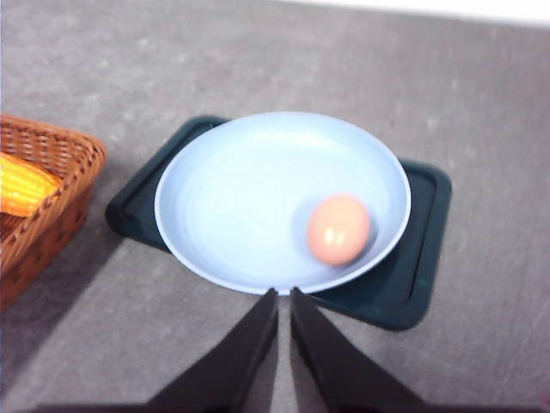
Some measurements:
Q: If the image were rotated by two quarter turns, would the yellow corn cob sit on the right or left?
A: right
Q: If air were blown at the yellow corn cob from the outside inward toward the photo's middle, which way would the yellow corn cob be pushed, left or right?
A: right
